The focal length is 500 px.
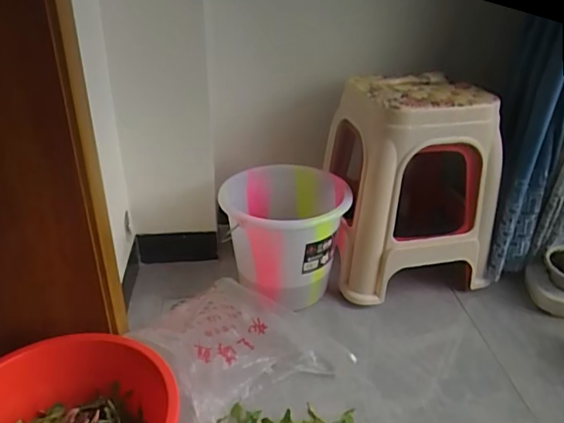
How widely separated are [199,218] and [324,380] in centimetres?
55.0

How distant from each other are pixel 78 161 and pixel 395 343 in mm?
774

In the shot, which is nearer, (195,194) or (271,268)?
(271,268)

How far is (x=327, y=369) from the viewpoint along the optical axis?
100.6 cm

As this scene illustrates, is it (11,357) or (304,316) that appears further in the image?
(304,316)

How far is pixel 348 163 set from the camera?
138.6 cm

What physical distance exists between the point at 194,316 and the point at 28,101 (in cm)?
50.0

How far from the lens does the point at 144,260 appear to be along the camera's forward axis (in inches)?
51.87

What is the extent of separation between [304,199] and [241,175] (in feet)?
0.520

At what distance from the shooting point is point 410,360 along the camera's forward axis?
1072mm

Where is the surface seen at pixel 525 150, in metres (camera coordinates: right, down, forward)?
(0.530, -0.132, 1.081)

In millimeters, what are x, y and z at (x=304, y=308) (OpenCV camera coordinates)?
(51, 226, 1160)

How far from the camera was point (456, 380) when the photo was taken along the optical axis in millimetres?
1017

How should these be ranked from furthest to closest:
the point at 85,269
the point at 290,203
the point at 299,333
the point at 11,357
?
the point at 290,203 > the point at 299,333 > the point at 85,269 > the point at 11,357

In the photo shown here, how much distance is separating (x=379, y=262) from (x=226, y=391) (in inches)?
17.86

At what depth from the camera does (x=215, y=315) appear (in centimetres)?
102.4

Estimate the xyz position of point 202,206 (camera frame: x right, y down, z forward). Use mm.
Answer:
(-206, -13, 1293)

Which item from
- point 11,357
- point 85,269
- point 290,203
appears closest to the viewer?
point 11,357

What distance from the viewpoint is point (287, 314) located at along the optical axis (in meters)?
1.114

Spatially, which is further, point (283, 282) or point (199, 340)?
point (283, 282)

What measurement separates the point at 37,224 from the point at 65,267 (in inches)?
3.98

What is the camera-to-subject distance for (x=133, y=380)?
0.887 metres

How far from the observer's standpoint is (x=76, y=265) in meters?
0.941
